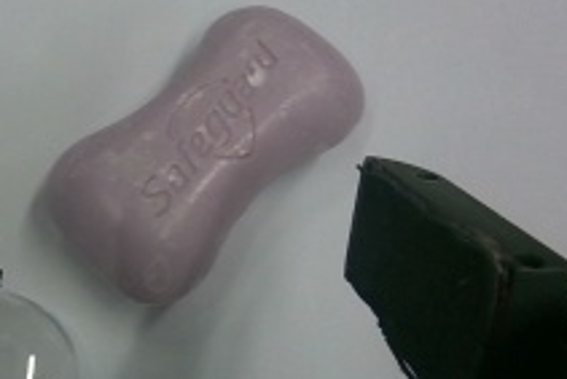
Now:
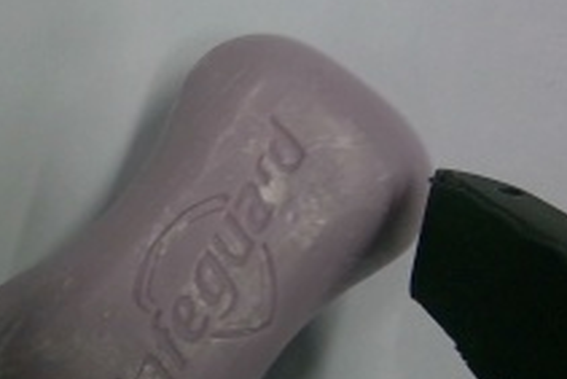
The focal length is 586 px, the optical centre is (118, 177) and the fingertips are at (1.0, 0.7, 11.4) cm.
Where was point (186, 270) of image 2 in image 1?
[200, 118]
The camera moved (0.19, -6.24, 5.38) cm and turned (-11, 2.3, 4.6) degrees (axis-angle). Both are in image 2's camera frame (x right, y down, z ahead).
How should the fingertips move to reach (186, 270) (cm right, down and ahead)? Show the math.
Same point in image 1: (200, 118)
Lens distortion: small
Without the rotation = (200, 118) rotated by (11, -2.3, -4.6) degrees = (169, -4)
Parallax in y = -4 - 270 = -274 px
Pixels from centre = -4 - 177 = -181 px
Depth = (focal length * move down - pixels from centre * move ahead) / parallax = (586 * (-6.24) - (-181) * 5.38) / (-274) = (-3656.64 - (-973.78)) / (-274) = -2682.86 / (-274) = 9.8 cm
Right of the camera = (x - centre x) * depth / focal length = (186 - 118) * 9.8 / 586 = 1.1 cm
Down from the camera = (y - centre y) * depth / focal length = (270 - 177) * 9.8 / 586 = 1.6 cm
Offset = (right, down, depth) - fingertips = (1.1, 1.6, 9.8) - (1.0, 0.7, 11.4) = (0.1, 0.9, -1.6) cm
Would the fingertips close on that exact spot? yes
